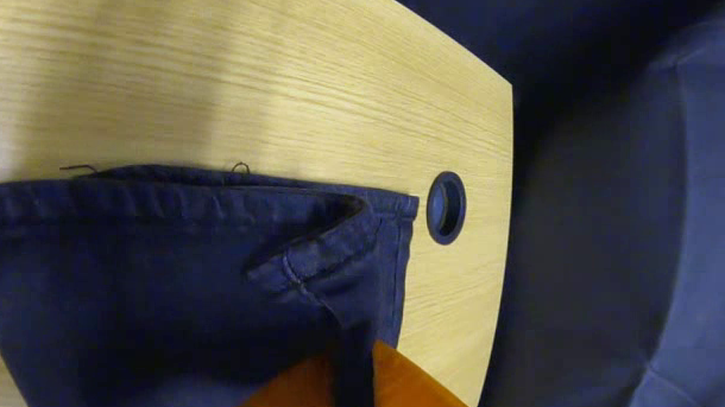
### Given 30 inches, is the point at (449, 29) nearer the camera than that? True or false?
true

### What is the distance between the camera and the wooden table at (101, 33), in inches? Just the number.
3.8

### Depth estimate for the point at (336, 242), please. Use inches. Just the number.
6.4

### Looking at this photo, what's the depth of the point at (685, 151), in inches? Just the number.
9.7

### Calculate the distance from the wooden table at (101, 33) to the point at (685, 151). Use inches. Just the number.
16.2

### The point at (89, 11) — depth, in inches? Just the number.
3.5

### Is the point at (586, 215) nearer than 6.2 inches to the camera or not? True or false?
false

